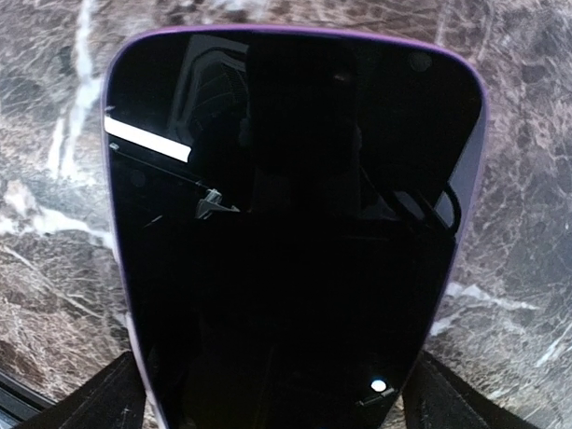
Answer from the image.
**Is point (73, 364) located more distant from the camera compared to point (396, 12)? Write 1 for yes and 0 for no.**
1

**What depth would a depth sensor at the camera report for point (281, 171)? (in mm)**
60 mm

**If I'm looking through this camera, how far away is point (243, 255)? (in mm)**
67 mm

